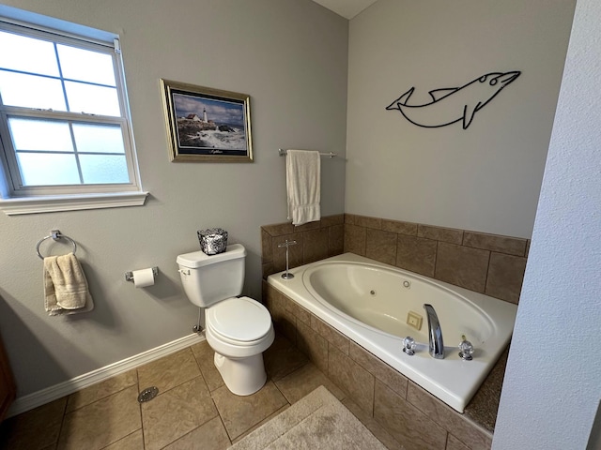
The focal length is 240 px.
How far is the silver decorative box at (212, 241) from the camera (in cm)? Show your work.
Edges: (197, 237), (228, 237)
Physical size ~ 20.8 cm
Apparent size = 228 - 197 = 31 px
Depth = focal length * physical size / apparent size = 240 * 20.8 / 31 = 161.0 cm
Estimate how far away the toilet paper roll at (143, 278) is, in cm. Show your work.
Edges: (132, 277), (154, 277)
Physical size ~ 13.7 cm
Apparent size = 154 - 132 = 22 px
Depth = focal length * physical size / apparent size = 240 * 13.7 / 22 = 149.5 cm
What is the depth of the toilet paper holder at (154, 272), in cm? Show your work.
Edges: (125, 278), (158, 272)
Physical size ~ 21.6 cm
Apparent size = sqrt((158 - 125)**2 + (278 - 272)**2) = 34 px
Depth = focal length * physical size / apparent size = 240 * 21.6 / 34 = 152.5 cm
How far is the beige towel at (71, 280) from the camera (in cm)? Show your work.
Edges: (69, 253), (69, 314)
Physical size ~ 32.8 cm
Apparent size = 314 - 253 = 61 px
Depth = focal length * physical size / apparent size = 240 * 32.8 / 61 = 129.0 cm
